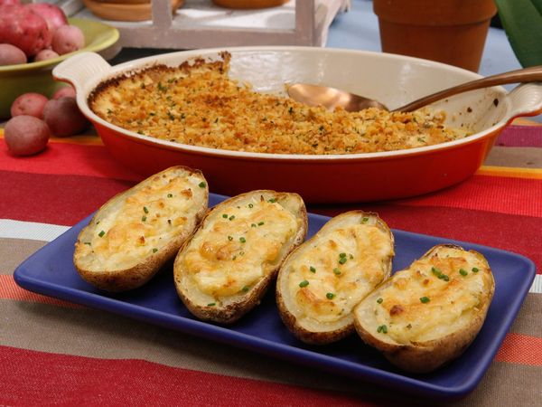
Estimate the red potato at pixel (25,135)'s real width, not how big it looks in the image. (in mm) 37 mm
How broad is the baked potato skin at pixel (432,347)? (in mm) 62 mm
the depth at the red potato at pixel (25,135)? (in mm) 1064 mm
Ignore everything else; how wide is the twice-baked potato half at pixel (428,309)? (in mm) 63 mm
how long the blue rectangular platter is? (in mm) 322 mm
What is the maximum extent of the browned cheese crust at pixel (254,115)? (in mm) 349 mm
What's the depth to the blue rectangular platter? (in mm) 735 mm
